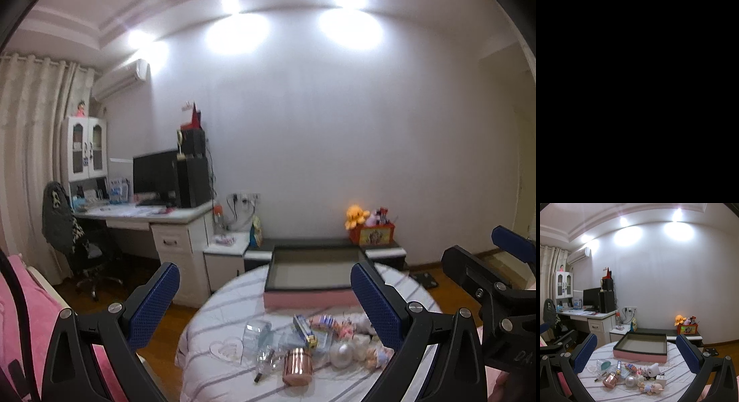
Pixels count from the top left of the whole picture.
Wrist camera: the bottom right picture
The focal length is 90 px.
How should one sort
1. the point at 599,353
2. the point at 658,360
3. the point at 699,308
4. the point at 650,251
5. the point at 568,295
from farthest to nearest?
1. the point at 568,295
2. the point at 650,251
3. the point at 699,308
4. the point at 599,353
5. the point at 658,360

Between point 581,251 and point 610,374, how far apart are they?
2496 millimetres

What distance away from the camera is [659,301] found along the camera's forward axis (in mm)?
1555

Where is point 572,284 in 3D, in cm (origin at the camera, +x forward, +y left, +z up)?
(210.1, 182.7, 54.0)

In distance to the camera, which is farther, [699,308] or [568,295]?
[568,295]

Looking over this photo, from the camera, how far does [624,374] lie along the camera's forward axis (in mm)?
277

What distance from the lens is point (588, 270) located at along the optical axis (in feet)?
6.258

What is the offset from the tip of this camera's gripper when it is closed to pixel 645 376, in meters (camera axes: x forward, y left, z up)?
(0.167, -0.030, -0.249)

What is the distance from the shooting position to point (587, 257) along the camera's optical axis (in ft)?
6.236

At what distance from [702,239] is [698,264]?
0.605 meters

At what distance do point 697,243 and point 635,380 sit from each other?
6.804 feet

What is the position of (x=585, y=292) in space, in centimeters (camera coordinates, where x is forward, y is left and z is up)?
(177.8, 113.8, 22.8)

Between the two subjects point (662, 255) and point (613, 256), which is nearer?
point (662, 255)

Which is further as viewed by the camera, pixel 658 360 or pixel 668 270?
pixel 668 270

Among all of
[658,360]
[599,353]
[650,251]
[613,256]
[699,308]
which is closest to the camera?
[658,360]

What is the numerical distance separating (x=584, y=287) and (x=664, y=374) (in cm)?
230.4

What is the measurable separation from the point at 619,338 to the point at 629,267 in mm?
1219

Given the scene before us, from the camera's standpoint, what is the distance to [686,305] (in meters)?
1.446

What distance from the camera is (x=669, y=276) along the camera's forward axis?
1.481 metres

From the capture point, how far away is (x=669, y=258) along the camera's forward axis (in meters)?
1.448

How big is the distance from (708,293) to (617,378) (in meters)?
1.725

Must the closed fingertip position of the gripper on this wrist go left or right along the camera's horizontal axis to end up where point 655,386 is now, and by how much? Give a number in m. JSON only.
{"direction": "right", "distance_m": 0.059}

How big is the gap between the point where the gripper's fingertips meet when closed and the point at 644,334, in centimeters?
52.9

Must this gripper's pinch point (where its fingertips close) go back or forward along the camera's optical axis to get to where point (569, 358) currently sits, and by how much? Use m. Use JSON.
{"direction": "back", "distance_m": 0.073}

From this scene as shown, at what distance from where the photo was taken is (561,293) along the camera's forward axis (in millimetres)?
1754

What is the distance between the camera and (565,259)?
191.5cm

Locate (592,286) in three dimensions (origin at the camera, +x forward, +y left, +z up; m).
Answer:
(1.901, 1.050, 0.373)
